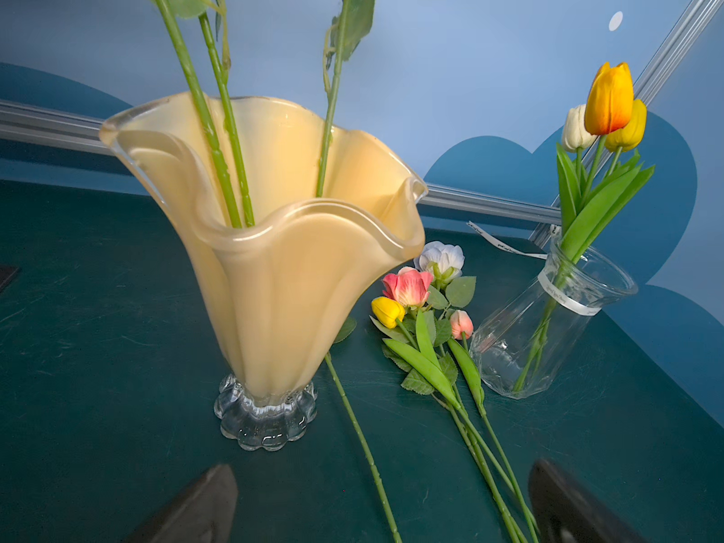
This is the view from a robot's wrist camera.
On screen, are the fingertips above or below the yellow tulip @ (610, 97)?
Below
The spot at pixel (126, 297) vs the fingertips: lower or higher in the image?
Higher
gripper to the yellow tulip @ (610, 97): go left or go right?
Right
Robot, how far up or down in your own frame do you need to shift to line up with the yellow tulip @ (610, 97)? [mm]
105 millimetres up
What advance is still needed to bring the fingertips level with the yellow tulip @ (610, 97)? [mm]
Around 200 millimetres
